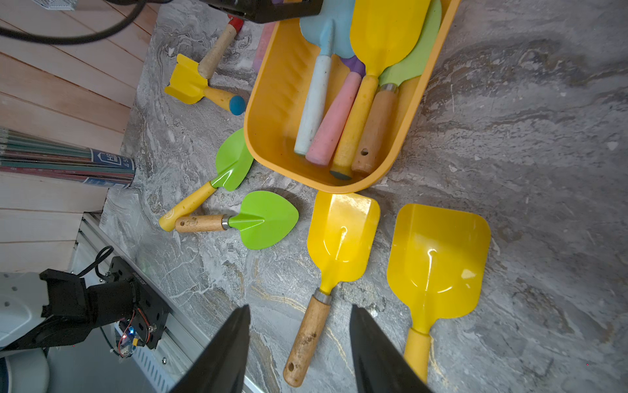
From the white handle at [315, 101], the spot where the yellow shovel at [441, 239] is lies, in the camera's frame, 107 mm right, 131 mm down and 50 mm back.
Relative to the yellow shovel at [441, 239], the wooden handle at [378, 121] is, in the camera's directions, 48 mm left, 101 mm up and 19 mm forward.
